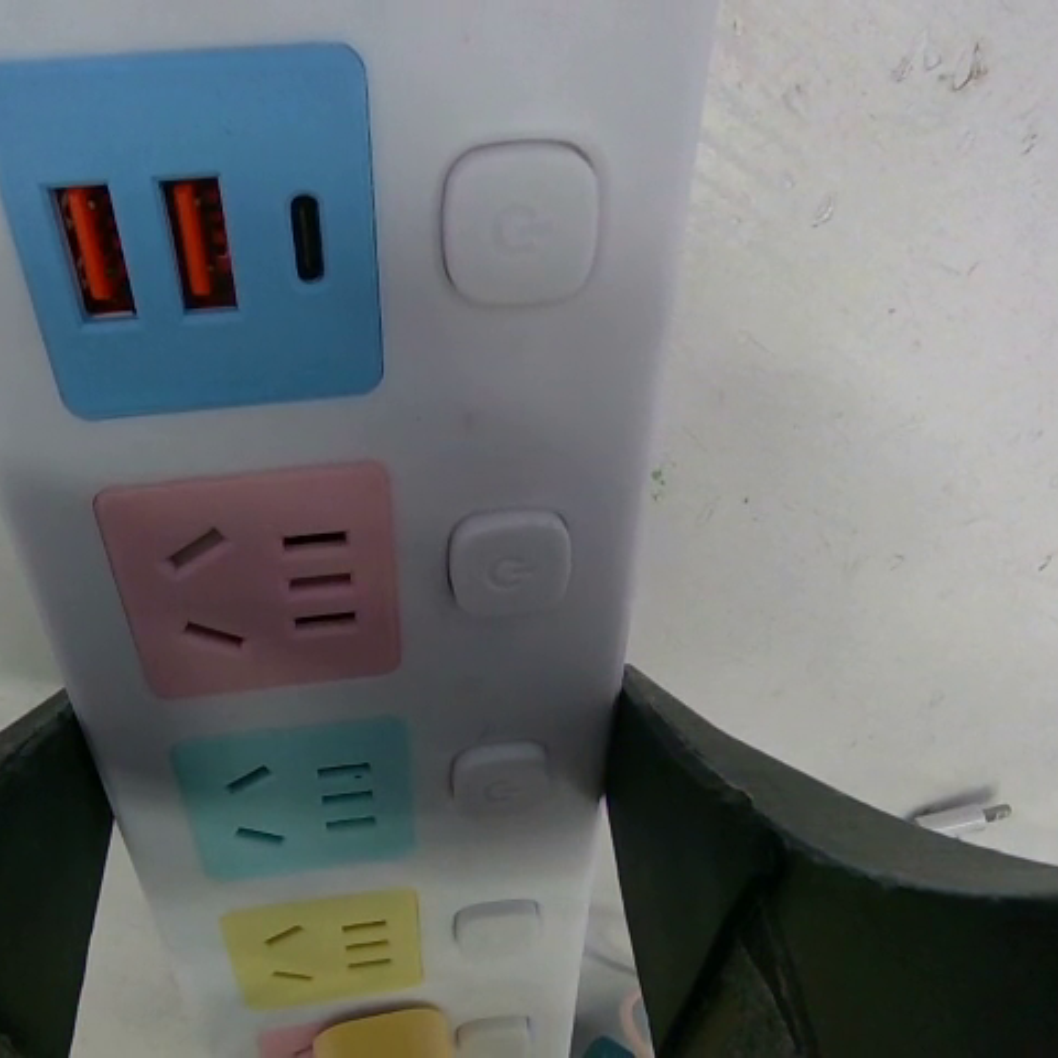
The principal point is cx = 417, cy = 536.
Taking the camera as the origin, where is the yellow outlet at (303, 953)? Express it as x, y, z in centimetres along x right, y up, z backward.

[-2.0, -7.3, -14.9]

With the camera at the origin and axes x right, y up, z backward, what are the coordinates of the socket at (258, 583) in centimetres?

[-1.9, -0.6, -10.3]

